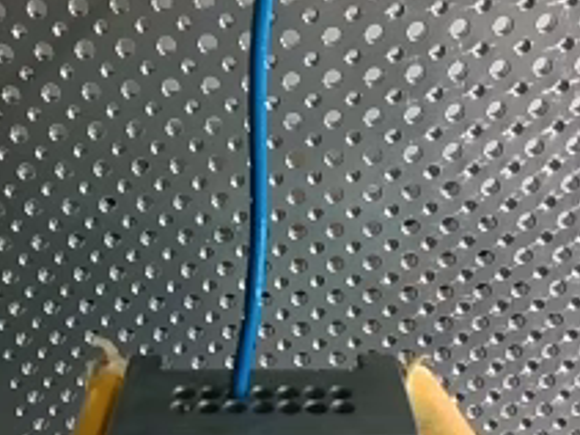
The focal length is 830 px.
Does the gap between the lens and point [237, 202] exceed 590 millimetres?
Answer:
No.
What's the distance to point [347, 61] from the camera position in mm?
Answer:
411
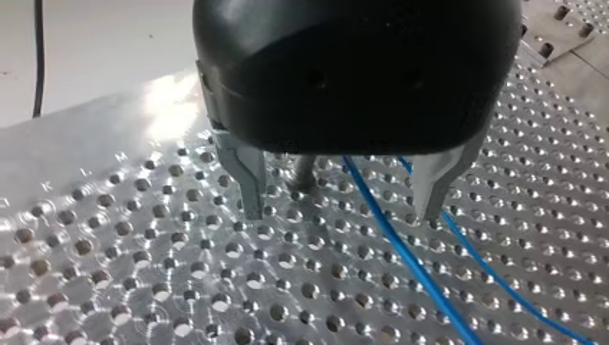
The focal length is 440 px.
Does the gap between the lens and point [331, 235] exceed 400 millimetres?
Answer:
No.
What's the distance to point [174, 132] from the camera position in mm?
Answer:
267
